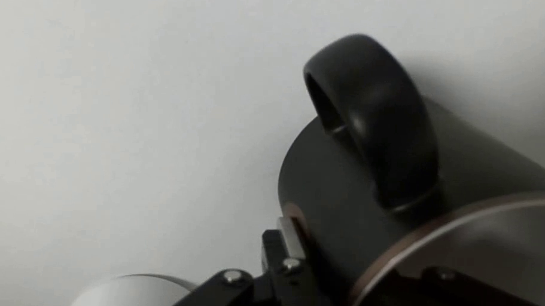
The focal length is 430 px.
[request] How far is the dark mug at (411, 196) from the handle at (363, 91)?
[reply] Approximately 0.031 m.
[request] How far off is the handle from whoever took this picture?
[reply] Approximately 0.105 m.
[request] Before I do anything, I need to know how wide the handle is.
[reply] Approximately 0.019 m.
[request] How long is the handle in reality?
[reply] Approximately 0.047 m.
